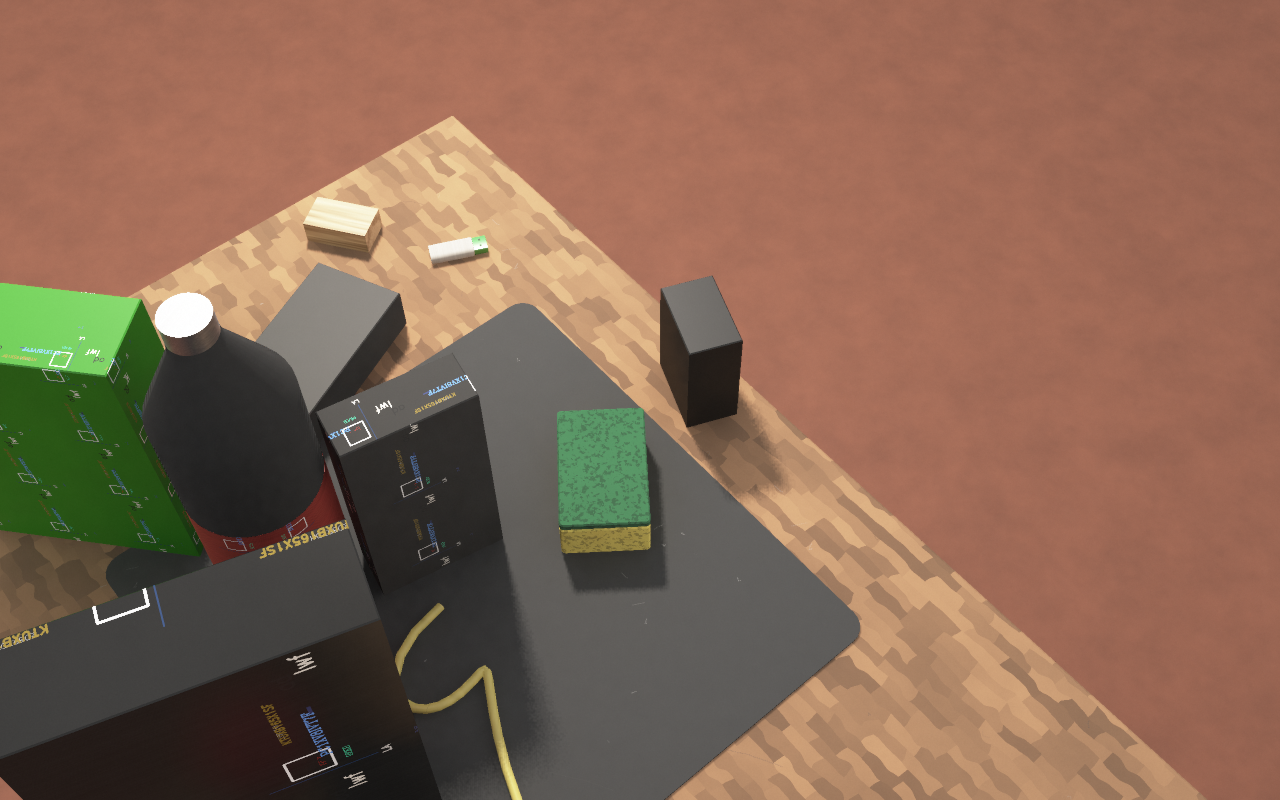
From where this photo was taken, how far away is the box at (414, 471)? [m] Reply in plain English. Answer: The distance from the camera to the box at (414, 471) comes out to 0.91m.
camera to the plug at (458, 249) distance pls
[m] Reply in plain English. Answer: The plug at (458, 249) appears at a camera distance of 1.18m.
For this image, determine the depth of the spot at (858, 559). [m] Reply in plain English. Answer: The spot at (858, 559) has a depth from the camera of 1.02m.
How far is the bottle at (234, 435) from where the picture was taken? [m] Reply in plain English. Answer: The bottle at (234, 435) has a depth from the camera of 0.78m.
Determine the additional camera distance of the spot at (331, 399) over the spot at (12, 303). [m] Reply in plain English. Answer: Seen from the camera, the spot at (331, 399) lies further off than the spot at (12, 303) by about 0.19m.
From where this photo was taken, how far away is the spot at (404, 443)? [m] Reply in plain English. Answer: Along the camera's viewing axis, the spot at (404, 443) is 0.88m out.
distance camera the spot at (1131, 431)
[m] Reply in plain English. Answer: In camera coordinates, the spot at (1131, 431) has a depth of 1.86m.
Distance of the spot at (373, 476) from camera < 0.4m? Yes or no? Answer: no
